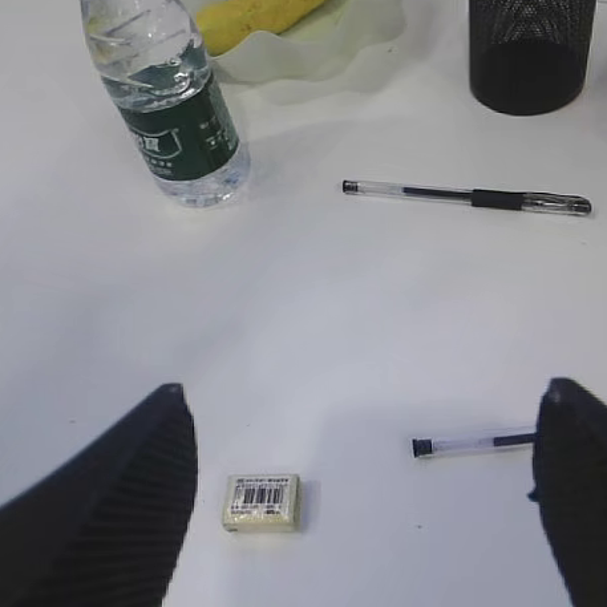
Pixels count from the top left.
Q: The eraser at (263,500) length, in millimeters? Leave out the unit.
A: 34
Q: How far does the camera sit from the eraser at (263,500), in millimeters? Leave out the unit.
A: 287
